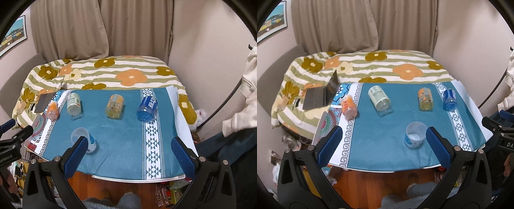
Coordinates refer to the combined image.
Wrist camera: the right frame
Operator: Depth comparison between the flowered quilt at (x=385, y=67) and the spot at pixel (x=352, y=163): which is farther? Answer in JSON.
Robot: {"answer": "flowered quilt at (x=385, y=67)"}
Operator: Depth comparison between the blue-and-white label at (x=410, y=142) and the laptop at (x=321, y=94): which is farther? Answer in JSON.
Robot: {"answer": "laptop"}
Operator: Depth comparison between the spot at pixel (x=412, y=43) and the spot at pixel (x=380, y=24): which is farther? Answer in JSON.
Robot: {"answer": "spot at pixel (x=412, y=43)"}
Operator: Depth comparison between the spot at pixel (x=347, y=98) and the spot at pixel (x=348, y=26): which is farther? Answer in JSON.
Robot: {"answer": "spot at pixel (x=348, y=26)"}
